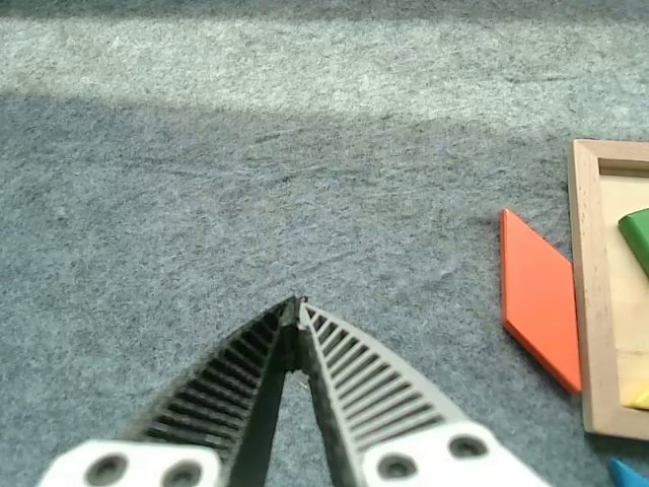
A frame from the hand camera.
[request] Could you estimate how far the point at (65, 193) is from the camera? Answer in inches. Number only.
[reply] 8.8
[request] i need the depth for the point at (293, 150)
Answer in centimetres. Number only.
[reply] 22.1
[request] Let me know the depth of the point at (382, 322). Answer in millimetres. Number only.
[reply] 184
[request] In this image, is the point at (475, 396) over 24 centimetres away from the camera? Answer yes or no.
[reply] No.
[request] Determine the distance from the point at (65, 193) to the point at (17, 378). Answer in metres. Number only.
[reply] 0.088
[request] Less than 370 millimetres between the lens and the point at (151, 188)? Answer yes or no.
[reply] Yes.
